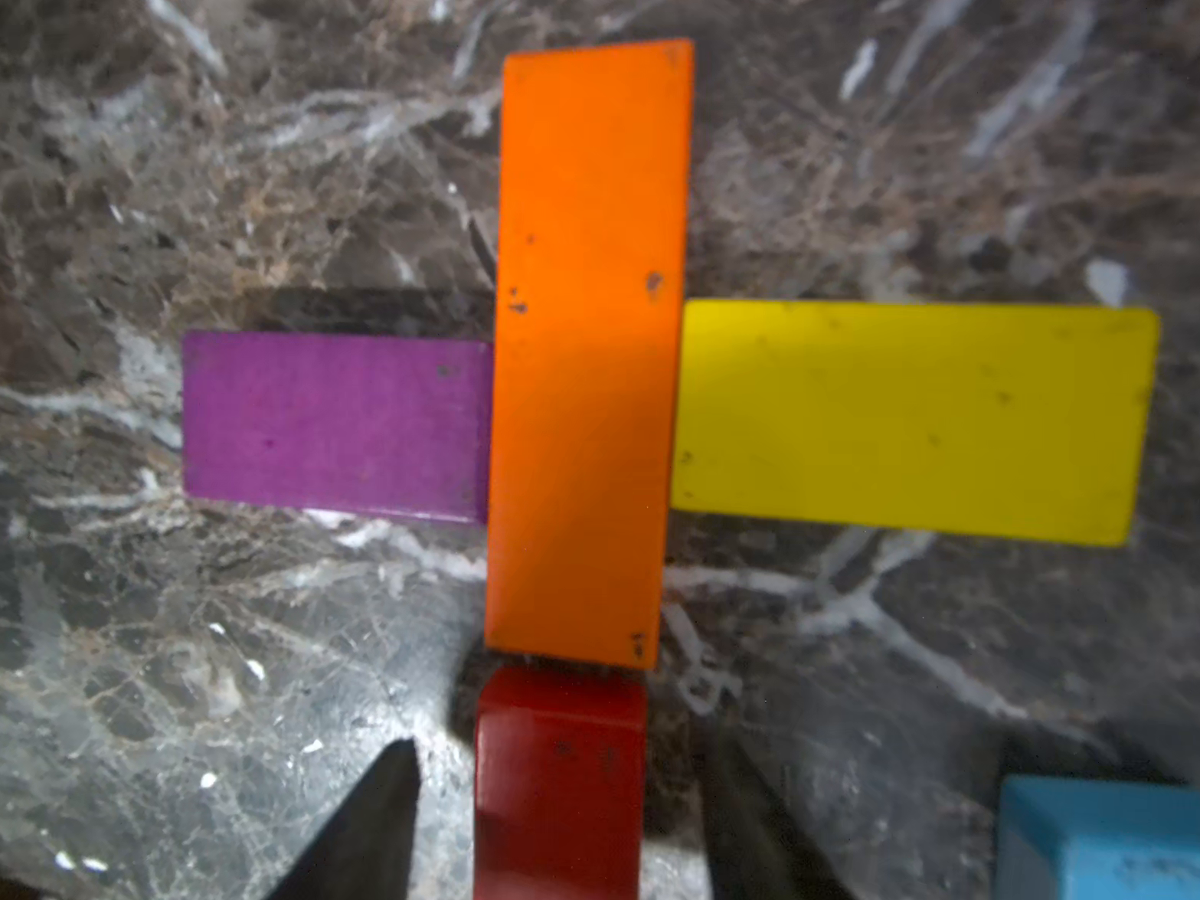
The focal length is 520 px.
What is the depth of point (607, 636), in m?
0.083
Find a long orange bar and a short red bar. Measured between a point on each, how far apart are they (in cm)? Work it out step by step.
Long orange bar: pixel (583, 349), depth ≈ 8.0 cm
Short red bar: pixel (560, 795), depth ≈ 8.7 cm
Gap across the image ≈ 6.8 cm
Depth gap = 8.7 - 8.0 = 0.7 cm
Distance = √(gap across the image² + depth gap²) = √(6.8² + 0.7²) = 6.8 cm
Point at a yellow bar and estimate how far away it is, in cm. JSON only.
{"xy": [914, 421], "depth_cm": 7.3}
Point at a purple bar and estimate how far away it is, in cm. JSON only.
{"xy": [334, 425], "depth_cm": 8.9}
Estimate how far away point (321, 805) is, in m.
0.113
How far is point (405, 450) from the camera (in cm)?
8.7
